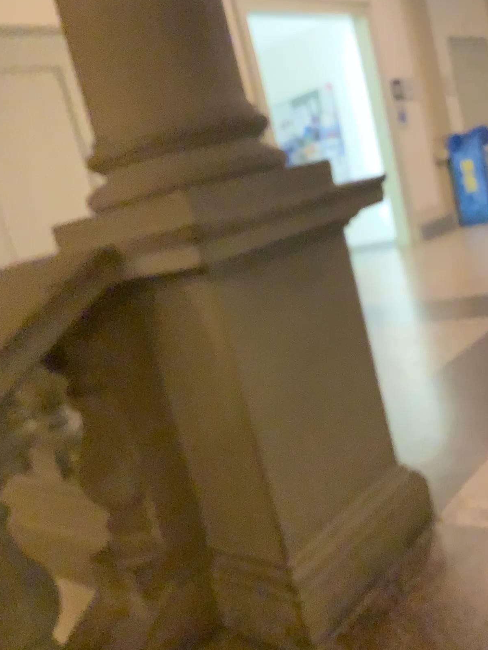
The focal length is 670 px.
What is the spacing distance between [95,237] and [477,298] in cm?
323

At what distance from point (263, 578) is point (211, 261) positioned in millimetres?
696

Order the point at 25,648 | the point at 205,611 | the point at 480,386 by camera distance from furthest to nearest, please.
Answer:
the point at 480,386 > the point at 205,611 > the point at 25,648

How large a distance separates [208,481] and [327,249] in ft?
1.93

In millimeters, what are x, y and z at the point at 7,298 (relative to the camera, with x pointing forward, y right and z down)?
(1324, -465, -53)

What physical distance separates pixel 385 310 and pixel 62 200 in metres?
2.18

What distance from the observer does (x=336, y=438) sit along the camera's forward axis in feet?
5.03

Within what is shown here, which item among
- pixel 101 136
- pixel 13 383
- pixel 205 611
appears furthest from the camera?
pixel 205 611

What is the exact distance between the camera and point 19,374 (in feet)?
3.82

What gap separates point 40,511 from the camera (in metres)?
2.11

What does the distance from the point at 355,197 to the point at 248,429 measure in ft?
1.82

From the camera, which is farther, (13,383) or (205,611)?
(205,611)

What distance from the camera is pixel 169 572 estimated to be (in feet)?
4.78

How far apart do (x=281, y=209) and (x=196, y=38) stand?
1.29ft

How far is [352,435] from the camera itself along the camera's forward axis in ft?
5.19

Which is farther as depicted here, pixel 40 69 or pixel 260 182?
pixel 40 69

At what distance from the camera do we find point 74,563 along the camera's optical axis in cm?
192

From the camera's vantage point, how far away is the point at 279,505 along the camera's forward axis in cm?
137

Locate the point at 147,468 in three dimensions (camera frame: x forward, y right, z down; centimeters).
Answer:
(144, -21, 31)

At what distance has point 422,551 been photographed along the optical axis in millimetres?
1618

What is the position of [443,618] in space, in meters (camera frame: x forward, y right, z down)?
(1.34, 0.41, 0.60)

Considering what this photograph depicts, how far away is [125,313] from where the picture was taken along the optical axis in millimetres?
1407

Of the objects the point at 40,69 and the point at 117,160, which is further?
the point at 40,69
